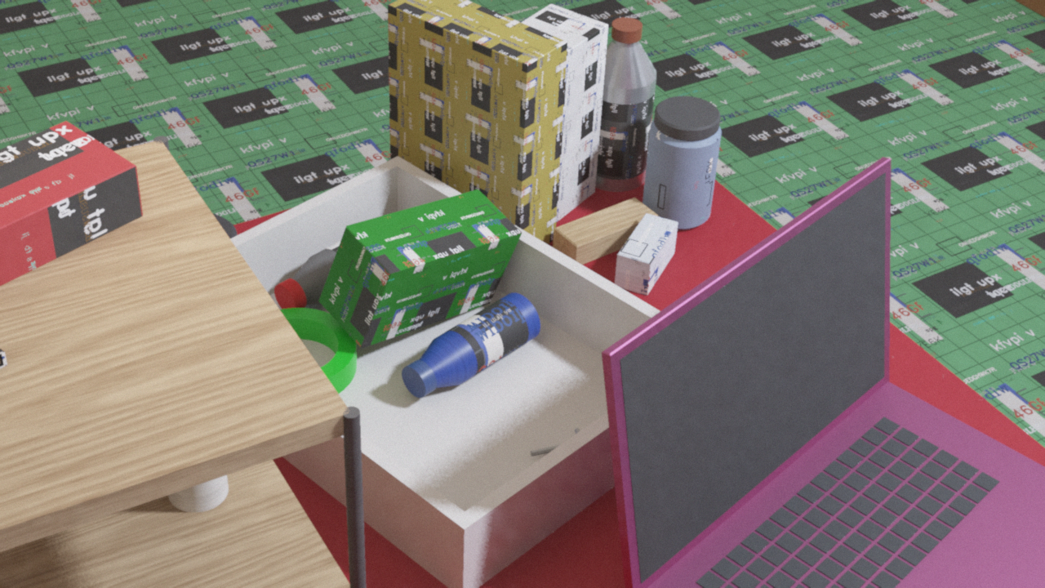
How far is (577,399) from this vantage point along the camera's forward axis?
4.444 ft

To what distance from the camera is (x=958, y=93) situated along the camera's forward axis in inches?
145.78

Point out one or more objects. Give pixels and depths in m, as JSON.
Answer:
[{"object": "laptop", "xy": [806, 431], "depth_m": 1.290}, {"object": "jar", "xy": [682, 160], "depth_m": 1.510}]

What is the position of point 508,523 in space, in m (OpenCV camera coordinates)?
(-0.011, 0.173, 1.174)

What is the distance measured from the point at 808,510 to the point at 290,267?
1.740ft

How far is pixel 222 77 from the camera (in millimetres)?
3631

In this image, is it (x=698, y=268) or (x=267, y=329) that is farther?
(x=698, y=268)

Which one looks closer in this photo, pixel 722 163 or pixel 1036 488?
pixel 1036 488

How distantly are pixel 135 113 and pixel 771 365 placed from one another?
2.55m

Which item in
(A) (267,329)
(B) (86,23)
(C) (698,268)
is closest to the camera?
(A) (267,329)

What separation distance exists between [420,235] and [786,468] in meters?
0.37

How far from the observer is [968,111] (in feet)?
11.94

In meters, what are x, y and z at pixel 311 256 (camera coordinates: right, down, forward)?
(-0.194, -0.035, 1.436)

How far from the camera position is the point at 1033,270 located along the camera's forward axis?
314.8 cm

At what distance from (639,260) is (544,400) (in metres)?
0.19

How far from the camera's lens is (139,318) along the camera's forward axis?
918 millimetres

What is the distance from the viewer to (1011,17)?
402.4cm

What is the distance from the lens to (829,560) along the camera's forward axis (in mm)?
1203
